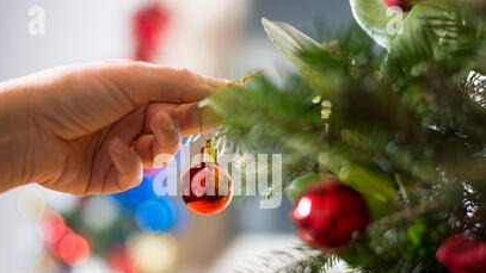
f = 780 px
In the real world, how wide is the red bauble seen at 330,213? Roughly is fine.
approx. 0.04m
